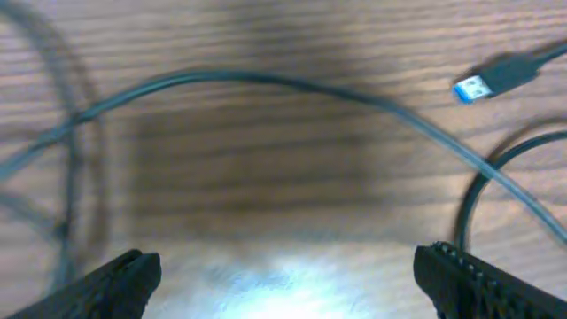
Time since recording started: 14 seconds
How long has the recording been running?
It has been running for 14 seconds.
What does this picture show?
Dark cables and a plug with a blue tip lie on a brown, wood-like surface, with two dark gripper fingertips at the bottom edge.
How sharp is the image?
Quite blurry overall.
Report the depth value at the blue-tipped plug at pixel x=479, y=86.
14.4 centimetres.
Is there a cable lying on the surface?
Yes, there is.
